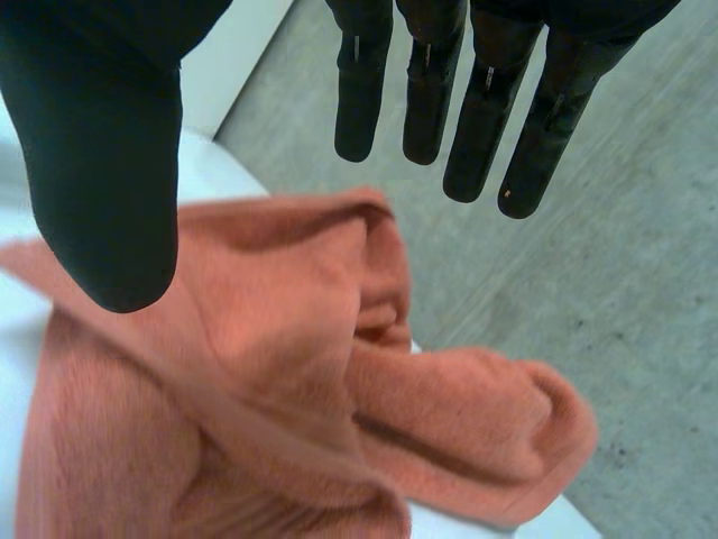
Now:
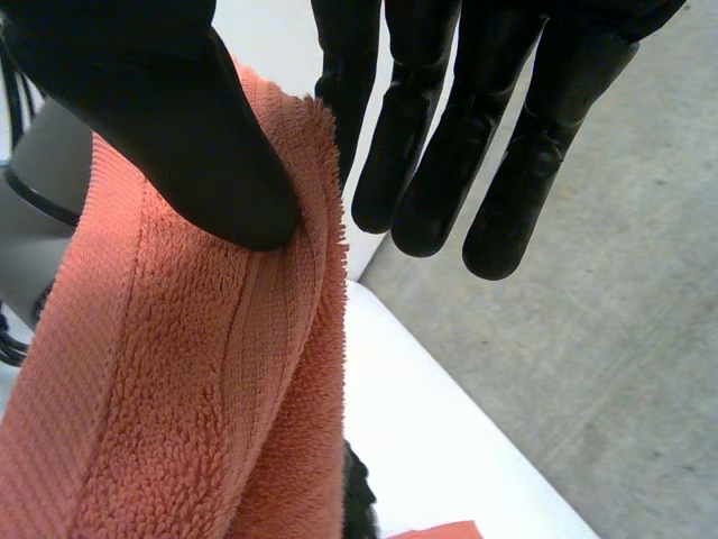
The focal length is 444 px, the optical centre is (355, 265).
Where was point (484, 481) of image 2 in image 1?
hidden
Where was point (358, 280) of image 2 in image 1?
[213, 137]
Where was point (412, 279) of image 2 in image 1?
[284, 130]
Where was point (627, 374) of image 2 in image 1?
[552, 225]
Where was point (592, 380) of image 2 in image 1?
[507, 237]
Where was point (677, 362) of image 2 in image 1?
[615, 202]
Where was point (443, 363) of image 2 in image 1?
hidden
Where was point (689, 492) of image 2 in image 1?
[615, 364]
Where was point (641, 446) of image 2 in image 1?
[562, 314]
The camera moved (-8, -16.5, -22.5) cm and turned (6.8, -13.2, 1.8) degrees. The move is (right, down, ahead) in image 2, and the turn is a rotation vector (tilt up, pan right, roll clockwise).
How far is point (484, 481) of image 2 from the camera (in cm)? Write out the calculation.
Same point in image 1: hidden, so can't triangulate
Estimated depth ≈ 62.7 cm
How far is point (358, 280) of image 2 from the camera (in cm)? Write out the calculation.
Same point in image 1: (213, 137)
Lens distortion: small
Without the rotation = (213, 137) rotated by (-6.8, 13.2, -1.8) degrees = (319, 200)
Shift in y = 200 − 280 = -80 px
Pixels from centre = 200 − 265 = -65 px
Depth = (focal length × move down − pixels from centre × move ahead) / shift = (444 × (-16.5) − (-65) × (-22.5)) / (-80) = (-7326 − 1462.5) / (-80) = -8788.5 / (-80) = 109.9 cm
